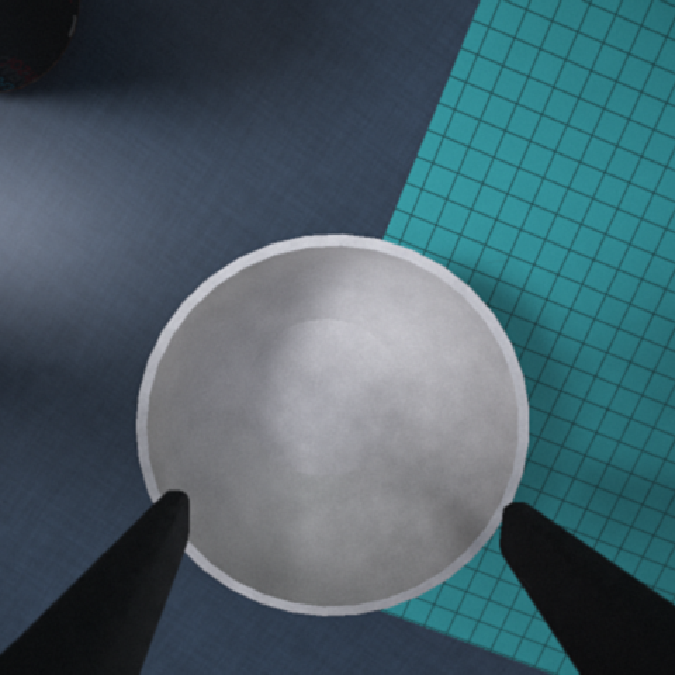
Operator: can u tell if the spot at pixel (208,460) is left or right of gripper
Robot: Left.
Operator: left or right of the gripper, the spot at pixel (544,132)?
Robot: Right.
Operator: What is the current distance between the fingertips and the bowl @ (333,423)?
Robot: 6.5 cm.
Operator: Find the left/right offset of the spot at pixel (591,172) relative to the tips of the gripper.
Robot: 9.6 cm right.
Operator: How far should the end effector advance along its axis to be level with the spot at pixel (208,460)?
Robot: 4.9 cm.
